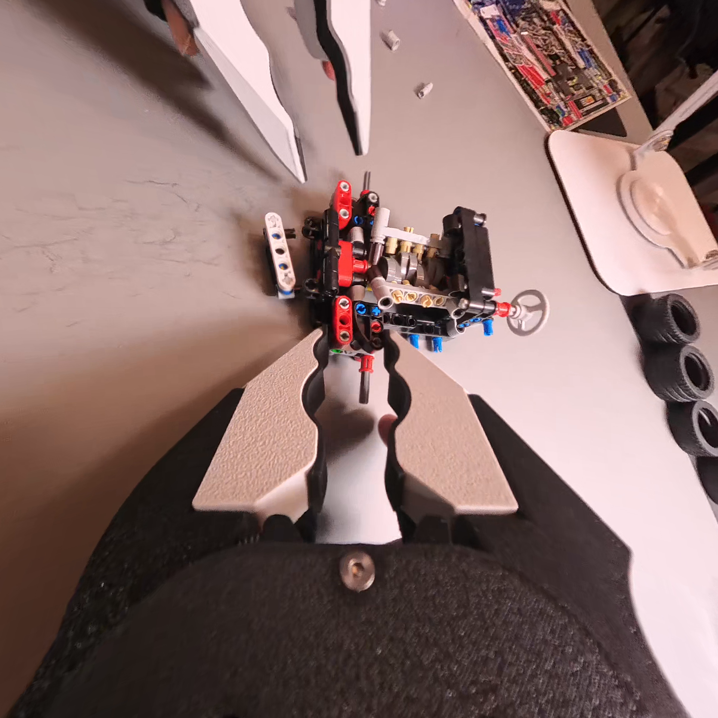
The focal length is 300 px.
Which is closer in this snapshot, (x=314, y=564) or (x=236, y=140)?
(x=314, y=564)

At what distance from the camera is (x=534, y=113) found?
0.931 ft

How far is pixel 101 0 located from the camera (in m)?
0.164

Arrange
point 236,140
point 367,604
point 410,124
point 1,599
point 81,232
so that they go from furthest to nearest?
point 410,124 > point 236,140 > point 81,232 > point 1,599 > point 367,604

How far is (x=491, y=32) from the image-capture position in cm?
28.9

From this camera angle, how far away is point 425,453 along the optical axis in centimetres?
7.4

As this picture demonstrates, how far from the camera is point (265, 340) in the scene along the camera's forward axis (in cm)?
15.0

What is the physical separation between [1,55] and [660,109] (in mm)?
2697

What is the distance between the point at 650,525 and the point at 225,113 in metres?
0.377

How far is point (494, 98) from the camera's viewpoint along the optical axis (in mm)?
267

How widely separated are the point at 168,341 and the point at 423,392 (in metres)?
0.115

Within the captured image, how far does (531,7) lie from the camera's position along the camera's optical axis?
333mm

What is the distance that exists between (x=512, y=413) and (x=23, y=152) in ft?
0.929

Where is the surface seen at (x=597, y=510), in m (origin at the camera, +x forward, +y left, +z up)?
(0.193, -0.153, -0.097)

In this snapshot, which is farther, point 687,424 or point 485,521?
point 687,424

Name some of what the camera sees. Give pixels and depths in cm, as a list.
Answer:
- axle [363,382]: 14.7 cm
- instruction booklet [544,58]: 31.5 cm

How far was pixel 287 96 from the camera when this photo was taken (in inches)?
7.54

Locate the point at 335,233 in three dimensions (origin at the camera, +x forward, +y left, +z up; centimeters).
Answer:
(14.3, 1.1, 6.0)
